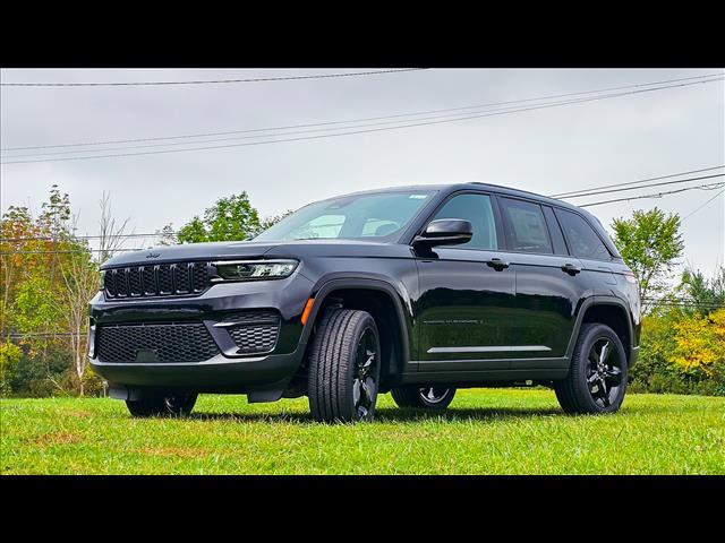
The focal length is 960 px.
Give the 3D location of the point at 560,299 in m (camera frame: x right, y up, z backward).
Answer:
(1.84, -0.26, -8.96)

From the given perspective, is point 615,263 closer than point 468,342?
No

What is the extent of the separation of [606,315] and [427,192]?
3.01 m

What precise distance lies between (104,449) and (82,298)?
33121 millimetres

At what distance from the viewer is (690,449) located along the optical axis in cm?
595

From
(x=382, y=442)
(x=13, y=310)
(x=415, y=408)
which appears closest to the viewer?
(x=382, y=442)

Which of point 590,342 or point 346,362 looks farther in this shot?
point 590,342

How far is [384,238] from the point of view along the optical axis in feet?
25.0

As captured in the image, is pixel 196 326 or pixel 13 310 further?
pixel 13 310

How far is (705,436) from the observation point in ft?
22.2

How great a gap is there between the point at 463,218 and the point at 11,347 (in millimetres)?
37518

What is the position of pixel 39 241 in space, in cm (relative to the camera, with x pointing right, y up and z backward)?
(-1430, 133, -4256)

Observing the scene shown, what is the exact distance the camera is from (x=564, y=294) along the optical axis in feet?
29.7

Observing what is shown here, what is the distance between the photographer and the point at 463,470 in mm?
4949

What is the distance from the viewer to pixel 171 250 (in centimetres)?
711

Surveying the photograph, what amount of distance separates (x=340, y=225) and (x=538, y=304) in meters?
1.98

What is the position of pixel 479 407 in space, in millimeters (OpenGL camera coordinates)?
(1336, -1555, -10969)

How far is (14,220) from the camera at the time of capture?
44.8m

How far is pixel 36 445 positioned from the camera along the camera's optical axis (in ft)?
18.9

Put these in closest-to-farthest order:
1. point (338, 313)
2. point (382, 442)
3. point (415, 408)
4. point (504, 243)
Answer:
1. point (382, 442)
2. point (338, 313)
3. point (504, 243)
4. point (415, 408)

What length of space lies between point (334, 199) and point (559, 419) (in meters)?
2.80

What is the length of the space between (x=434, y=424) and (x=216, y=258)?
6.87 ft

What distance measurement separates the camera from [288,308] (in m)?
6.64
